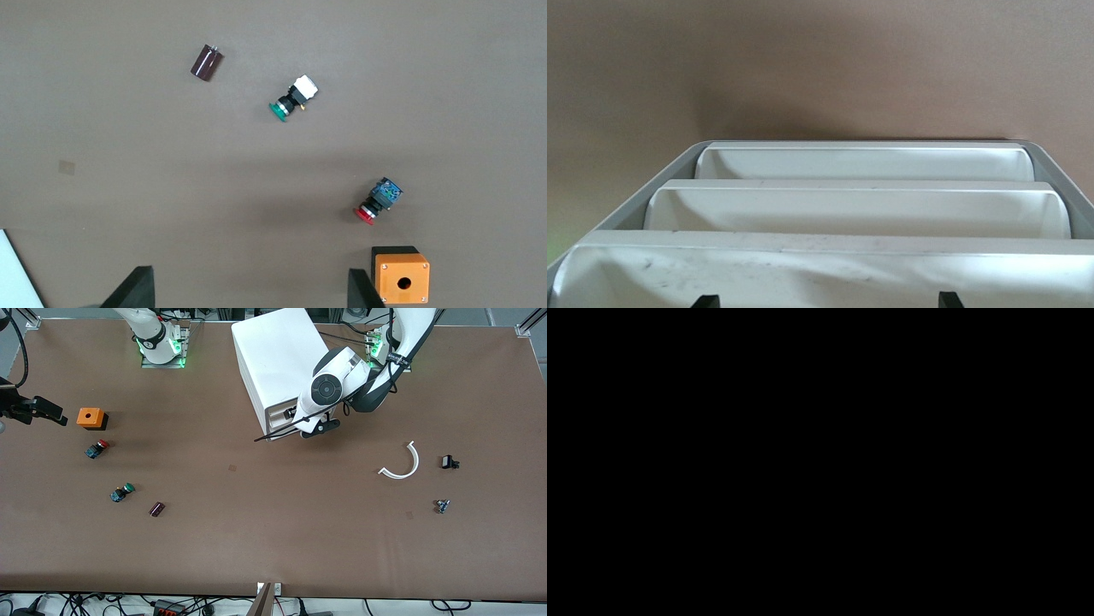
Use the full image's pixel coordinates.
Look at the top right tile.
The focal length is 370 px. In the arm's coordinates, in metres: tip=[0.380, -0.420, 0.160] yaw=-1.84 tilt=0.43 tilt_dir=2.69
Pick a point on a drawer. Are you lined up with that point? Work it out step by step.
Drawer: pixel (853, 295)
Spot straight below the gripper: (834, 283)
Offset right in the image ≈ 0.009 m
Offset up in the image ≈ -0.007 m
Image right, in the arm's axes = (cos(yaw), sin(yaw)) = (cos(-1.84), sin(-1.84)) = (-0.266, -0.964)
Image up, in the arm's axes = (-sin(yaw), cos(yaw)) = (0.964, -0.266)
Move = offset right × image right + offset up × image up = 0.009 × (-0.266, -0.964) + (-0.007) × (0.964, -0.266) = (-0.009, -0.007) m
New position = tip + move = (0.380, -0.420) + (-0.009, -0.007) = (0.371, -0.427) m
Distance to move = √((-0.009)² + (-0.007)²) = 0.011 m
Lined up (within 0.02 m)? 0.011 < 0.02, so yes
